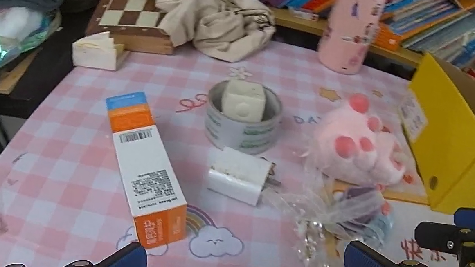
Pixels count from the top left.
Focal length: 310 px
The width across the white plug adapter seen at column 239, row 177 works out to 5.4 cm.
In this photo, of the pink plush paw toy seen at column 358, row 148 and the long orange-and-white carton seen at column 145, row 171, the more distant one is the pink plush paw toy.
To fit around the long orange-and-white carton seen at column 145, row 171, the fingers should spread 4.0 cm.
As the crow flies, the white plug adapter seen at column 239, row 177 to the pink plush paw toy seen at column 358, row 148 is 11.9 cm.
